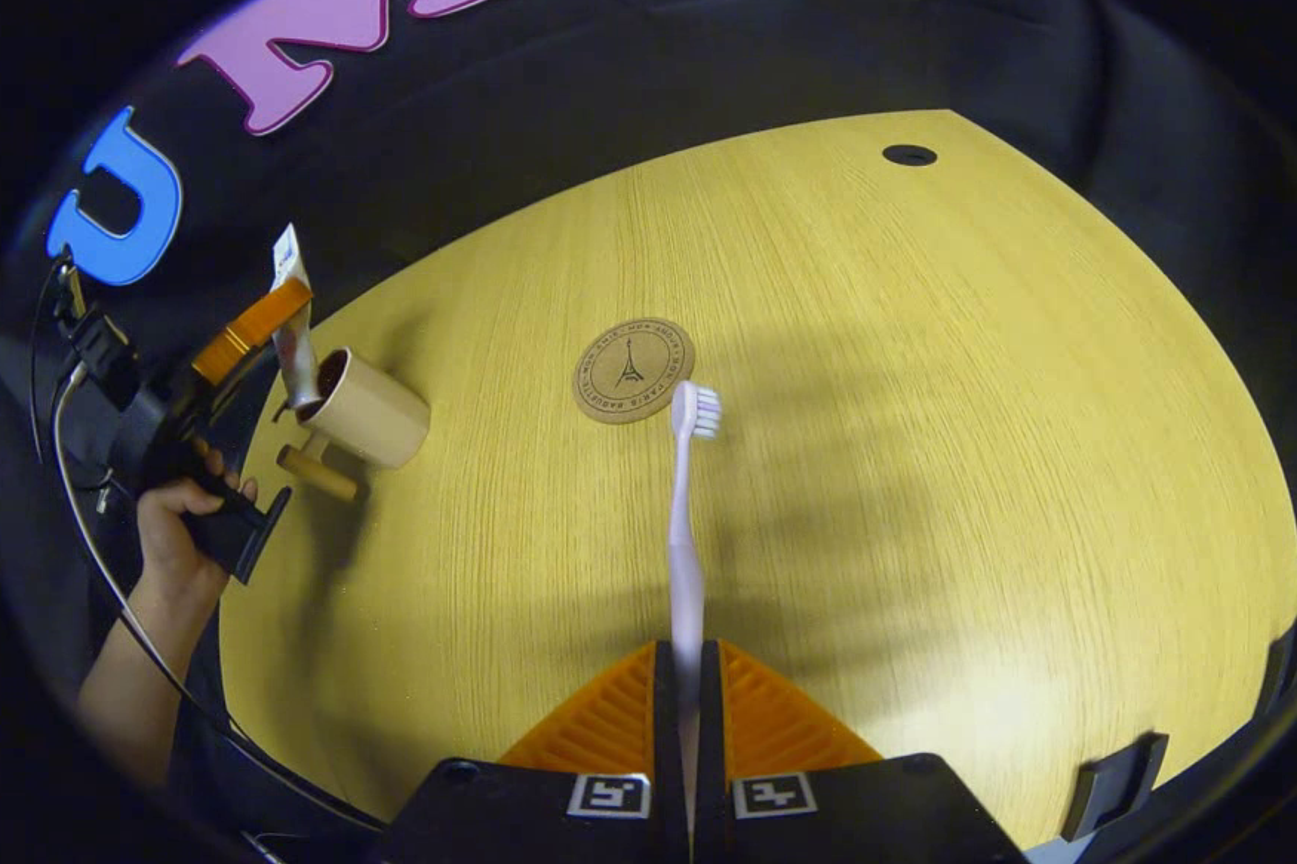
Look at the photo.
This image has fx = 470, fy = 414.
Input: Pushing the cup from its right side in the image, would it travel toward the middle or the edge of the photo?
Output: the edge
Input: Which way should the camera pan to push the cup out of the frame as quickly as possible: left or right?
Output: right
